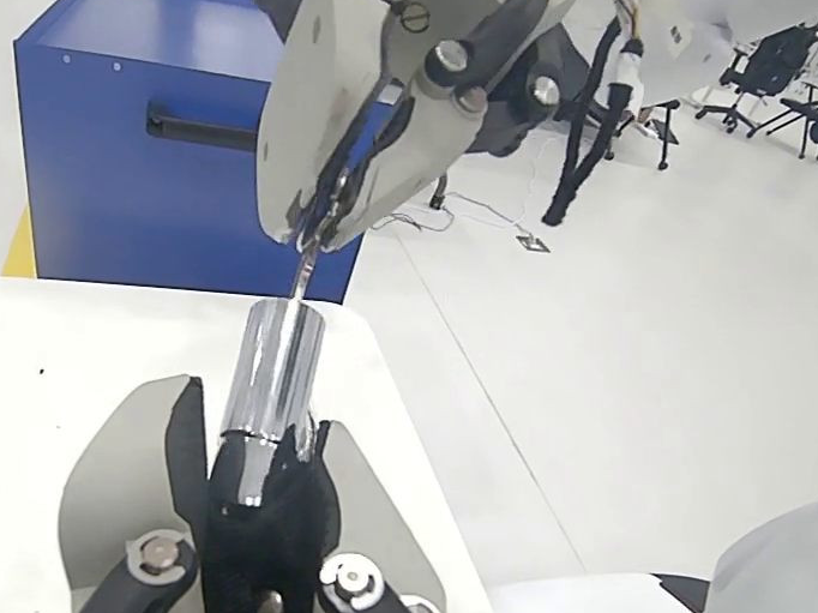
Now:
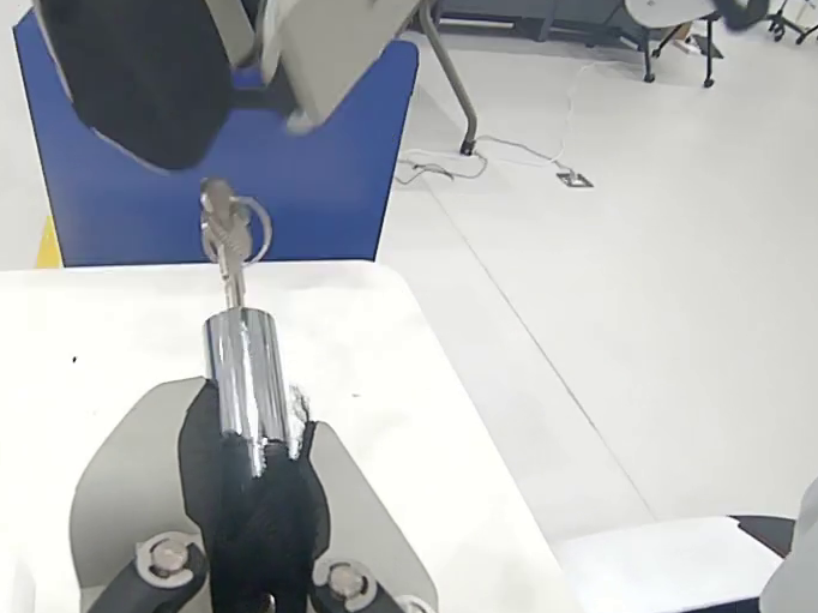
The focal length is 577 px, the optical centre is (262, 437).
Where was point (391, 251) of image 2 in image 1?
[358, 295]
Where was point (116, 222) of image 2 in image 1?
[95, 239]
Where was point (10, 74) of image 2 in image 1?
[1, 80]
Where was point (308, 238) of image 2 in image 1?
[281, 275]
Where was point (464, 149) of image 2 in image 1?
[433, 203]
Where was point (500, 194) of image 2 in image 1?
[463, 250]
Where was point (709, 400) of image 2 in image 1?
[641, 462]
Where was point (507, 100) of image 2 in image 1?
[477, 162]
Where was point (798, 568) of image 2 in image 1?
out of view
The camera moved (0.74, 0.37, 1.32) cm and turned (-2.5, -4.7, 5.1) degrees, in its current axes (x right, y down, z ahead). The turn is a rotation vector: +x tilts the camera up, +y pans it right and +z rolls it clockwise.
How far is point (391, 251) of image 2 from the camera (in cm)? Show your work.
Match in image 1: (358, 295)
Lens distortion: small
Corrected for the turn = (358, 295) rotated by (2.5, 4.7, -5.1) degrees = (394, 255)
Parallax in y = 255 − 251 = 4 px, too small to triangulate
Depth by eye ≈ 191.4 cm
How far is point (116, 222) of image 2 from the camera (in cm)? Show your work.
Match in image 1: (95, 239)
Lens distortion: small
Corrected for the turn = (95, 239) rotated by (2.5, 4.7, -5.1) degrees = (125, 229)
Parallax in x = 125 − 116 = 9 px, too small to triangulate
Depth by eye ≈ 67.1 cm
